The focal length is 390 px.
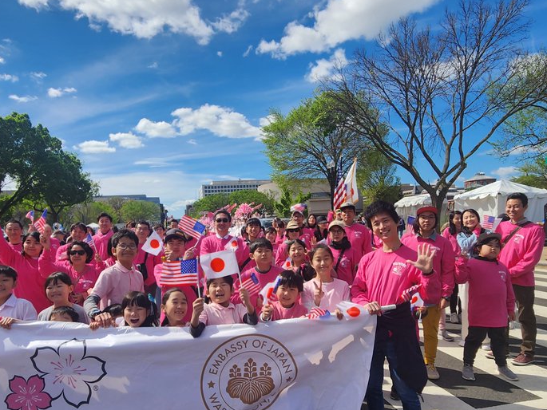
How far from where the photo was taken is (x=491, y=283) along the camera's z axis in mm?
4513

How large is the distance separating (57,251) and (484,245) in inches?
240

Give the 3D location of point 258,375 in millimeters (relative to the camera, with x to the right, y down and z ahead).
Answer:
(-121, 1296, 2843)

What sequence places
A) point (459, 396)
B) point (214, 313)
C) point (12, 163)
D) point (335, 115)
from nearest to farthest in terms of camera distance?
1. point (214, 313)
2. point (459, 396)
3. point (335, 115)
4. point (12, 163)

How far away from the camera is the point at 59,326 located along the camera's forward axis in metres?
2.76

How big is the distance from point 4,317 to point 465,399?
4.34m

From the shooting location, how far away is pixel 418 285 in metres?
3.13

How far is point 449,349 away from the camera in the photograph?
5.52 metres

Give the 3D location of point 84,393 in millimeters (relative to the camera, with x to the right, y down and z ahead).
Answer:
(-1375, 1374, 2641)

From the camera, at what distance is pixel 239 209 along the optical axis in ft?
38.6

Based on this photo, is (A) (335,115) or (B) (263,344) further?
(A) (335,115)

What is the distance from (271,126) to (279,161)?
3.37 m

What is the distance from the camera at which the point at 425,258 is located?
3.08 meters

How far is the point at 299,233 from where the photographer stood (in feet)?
22.5

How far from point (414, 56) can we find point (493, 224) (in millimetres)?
14069

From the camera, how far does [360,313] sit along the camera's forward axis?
294 cm

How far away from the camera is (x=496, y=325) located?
14.6ft

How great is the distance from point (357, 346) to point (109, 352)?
1.85 m

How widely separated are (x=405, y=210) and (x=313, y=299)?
108 feet

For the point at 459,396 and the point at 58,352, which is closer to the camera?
the point at 58,352

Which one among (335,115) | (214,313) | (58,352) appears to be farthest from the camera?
(335,115)

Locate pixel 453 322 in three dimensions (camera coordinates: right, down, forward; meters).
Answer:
(3.14, 2.12, 6.97)
